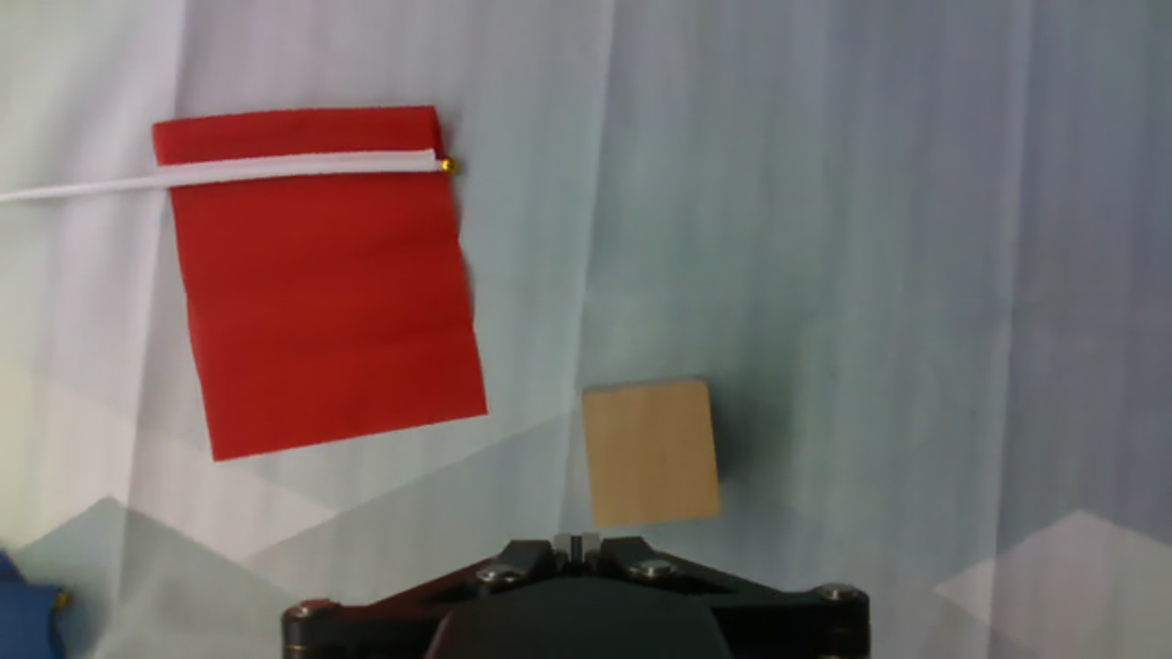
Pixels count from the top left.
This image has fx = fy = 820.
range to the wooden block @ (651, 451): 370 millimeters
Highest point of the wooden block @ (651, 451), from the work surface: 56 millimeters
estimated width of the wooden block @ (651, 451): 56 millimeters
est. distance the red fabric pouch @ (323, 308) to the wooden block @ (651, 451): 183 millimeters
